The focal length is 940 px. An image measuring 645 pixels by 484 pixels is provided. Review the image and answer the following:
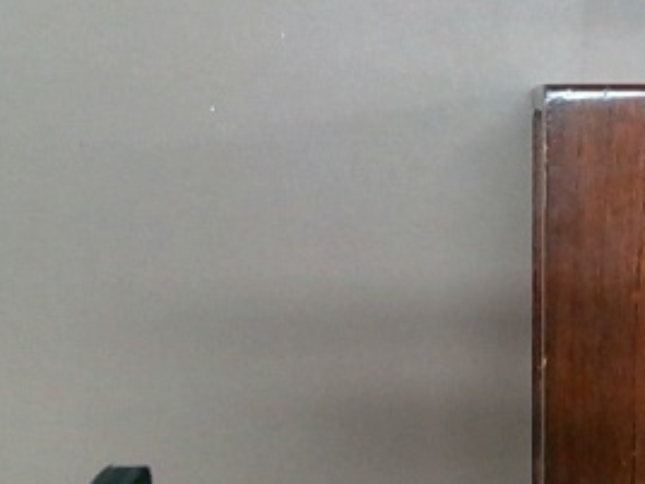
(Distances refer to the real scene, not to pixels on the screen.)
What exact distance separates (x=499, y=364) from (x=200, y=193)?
21.9 cm

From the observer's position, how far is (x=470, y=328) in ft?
1.952

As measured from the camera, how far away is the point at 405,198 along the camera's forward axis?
0.591 meters

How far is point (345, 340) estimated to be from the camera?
61.1cm

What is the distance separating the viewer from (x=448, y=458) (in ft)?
1.999

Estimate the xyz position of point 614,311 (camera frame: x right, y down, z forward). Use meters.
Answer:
(0.119, 0.029, 0.371)

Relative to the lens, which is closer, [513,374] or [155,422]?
[513,374]

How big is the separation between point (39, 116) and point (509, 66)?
30.1 cm

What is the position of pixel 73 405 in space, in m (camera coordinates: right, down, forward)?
(-0.156, 0.103, 0.651)

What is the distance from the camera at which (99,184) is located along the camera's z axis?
0.627 metres

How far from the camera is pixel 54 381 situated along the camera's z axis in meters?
0.651

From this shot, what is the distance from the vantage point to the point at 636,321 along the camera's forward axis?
0.370m

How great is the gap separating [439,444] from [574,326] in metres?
0.253

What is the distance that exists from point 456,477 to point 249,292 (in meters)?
0.178

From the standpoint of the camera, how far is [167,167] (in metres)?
0.617

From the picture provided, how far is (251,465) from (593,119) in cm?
36.5

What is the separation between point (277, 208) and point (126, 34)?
14.6 cm

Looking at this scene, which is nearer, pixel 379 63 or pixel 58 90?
pixel 379 63

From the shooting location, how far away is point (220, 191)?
0.613 meters

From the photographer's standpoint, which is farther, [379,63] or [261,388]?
[261,388]

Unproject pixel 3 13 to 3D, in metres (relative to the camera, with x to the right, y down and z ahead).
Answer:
(-0.200, -0.147, 0.622)
